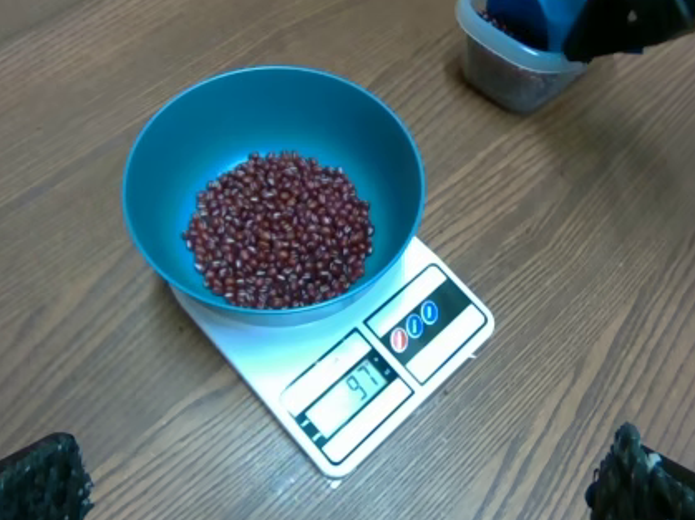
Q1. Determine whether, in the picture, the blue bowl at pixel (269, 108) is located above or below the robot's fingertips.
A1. In the picture, the blue bowl at pixel (269, 108) is above the robot's fingertips.

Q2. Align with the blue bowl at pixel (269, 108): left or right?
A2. Pretty sure it's left.

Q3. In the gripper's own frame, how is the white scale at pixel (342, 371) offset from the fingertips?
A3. You'd move 0.2 inches to the left, 5.1 inches down and 8.1 inches forward.

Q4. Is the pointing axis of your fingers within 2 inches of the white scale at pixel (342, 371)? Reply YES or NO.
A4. NO

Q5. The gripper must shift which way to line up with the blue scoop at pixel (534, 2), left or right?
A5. It's right for the blue scoop at pixel (534, 2).

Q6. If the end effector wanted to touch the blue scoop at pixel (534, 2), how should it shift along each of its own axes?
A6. Measured from the fingertips in the gripper's own frame, the blue scoop at pixel (534, 2) lies 5.5 inches to the right, 3.1 inches up and 15.1 inches forward.

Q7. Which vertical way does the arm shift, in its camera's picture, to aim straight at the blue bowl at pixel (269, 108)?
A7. Looks like up.

